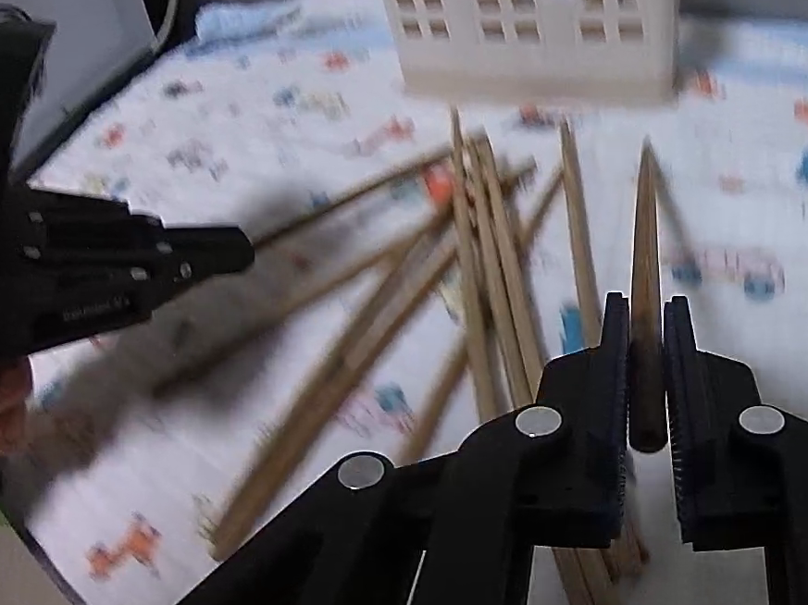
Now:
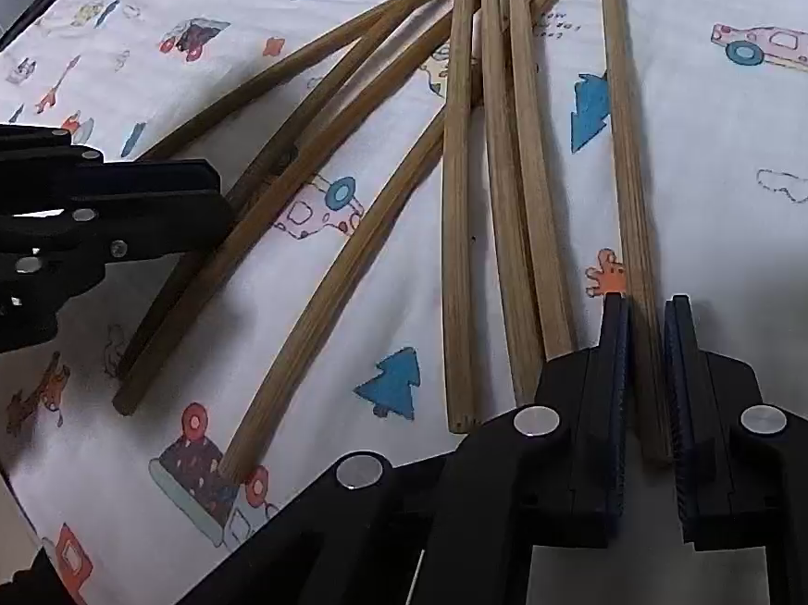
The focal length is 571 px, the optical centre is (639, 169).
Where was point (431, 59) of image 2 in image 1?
[446, 289]
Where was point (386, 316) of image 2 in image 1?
hidden
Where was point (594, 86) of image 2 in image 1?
[574, 314]
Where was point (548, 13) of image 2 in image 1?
[530, 247]
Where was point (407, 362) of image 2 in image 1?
hidden
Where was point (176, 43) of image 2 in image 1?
hidden
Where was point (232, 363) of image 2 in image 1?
hidden
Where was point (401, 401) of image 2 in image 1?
hidden
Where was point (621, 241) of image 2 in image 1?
hidden
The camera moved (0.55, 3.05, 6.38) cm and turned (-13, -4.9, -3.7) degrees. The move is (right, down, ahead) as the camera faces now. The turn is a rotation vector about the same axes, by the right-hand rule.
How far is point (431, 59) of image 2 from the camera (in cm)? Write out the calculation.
In image 1: (446, 289)
Lens distortion: too large to triangulate
Depth by eye: about 19.0 cm
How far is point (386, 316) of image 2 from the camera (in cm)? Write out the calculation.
In image 1: hidden, so can't triangulate
Depth by eye: about 13.0 cm
